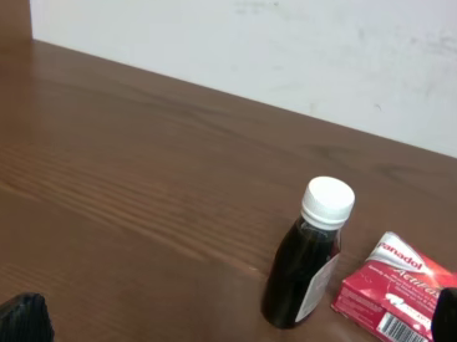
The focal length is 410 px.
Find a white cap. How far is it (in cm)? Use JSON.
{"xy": [326, 204], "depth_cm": 23.9}
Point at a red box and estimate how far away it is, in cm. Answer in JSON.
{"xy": [387, 296], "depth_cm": 28.6}
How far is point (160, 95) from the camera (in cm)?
59.3
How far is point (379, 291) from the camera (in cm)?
29.0
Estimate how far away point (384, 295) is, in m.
0.288
